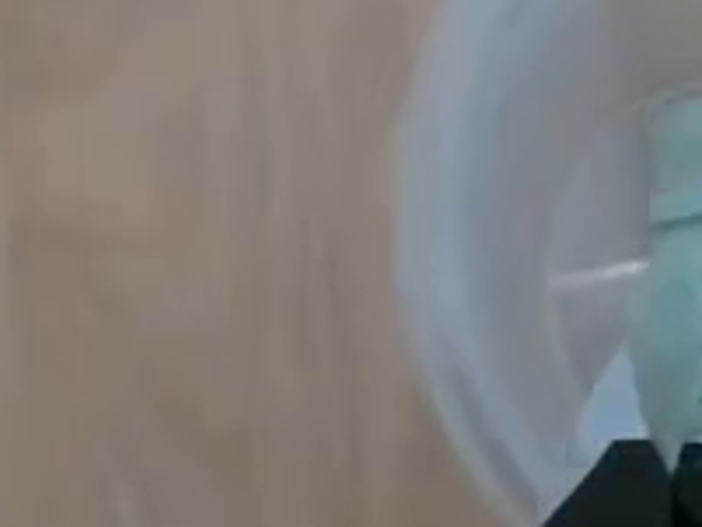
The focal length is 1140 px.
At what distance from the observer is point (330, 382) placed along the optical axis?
17.0cm

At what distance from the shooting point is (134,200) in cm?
17.8

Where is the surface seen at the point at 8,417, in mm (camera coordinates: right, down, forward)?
(-48, 22, 174)

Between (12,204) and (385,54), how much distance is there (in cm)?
6.0

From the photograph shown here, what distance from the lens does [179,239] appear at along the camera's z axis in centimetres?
17.6

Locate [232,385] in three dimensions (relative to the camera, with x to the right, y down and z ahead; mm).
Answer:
(-17, 18, 171)

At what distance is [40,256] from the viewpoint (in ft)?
0.582

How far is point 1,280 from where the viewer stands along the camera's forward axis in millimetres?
177

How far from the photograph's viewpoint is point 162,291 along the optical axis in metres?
0.175

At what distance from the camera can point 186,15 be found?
0.597ft

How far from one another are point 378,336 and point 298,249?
0.018 m

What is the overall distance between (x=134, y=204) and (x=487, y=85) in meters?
0.056

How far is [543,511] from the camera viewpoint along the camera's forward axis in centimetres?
14.5

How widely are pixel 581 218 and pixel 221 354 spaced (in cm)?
5.7

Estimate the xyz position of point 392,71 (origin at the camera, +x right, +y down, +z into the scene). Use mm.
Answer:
(7, -30, 178)

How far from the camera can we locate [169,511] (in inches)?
6.65

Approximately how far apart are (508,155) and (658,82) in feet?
0.087

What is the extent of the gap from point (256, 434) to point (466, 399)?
33 mm
